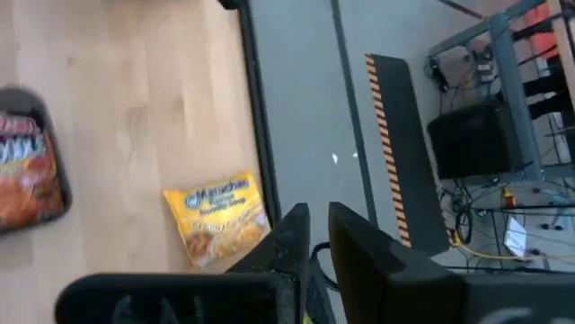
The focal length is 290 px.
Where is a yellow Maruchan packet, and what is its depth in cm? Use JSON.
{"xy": [218, 211], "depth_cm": 41.0}
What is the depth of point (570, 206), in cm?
259.9
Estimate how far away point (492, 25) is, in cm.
206.5
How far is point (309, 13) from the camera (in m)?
1.79
